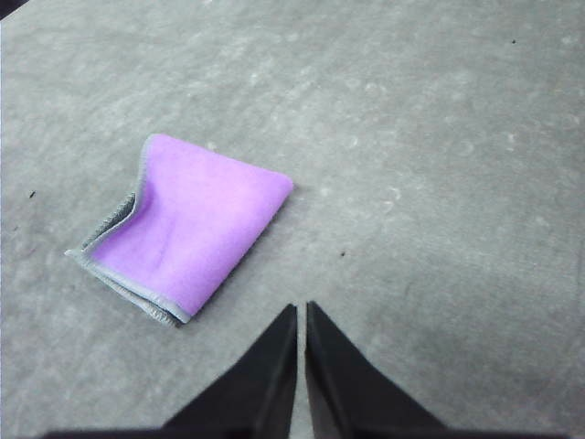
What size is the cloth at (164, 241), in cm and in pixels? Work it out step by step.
Real size ≈ 12.4 cm
Endpoints: (124, 297), (225, 157)
Apparent size = sqrt((225 - 124)^2 + (297 - 157)^2) = 173 px
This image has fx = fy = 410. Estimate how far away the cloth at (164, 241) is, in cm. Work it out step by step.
Depth = focal length * real size / apparent size = 410 * 12.4 / 173 = 29.4 cm
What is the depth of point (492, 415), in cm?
19.8
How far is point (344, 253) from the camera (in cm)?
27.0
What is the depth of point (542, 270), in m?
0.232
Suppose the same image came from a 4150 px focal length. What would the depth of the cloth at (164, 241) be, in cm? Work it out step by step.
Depth = focal length * real size / apparent size = 4150 * 12.4 / 173 = 297.5 cm
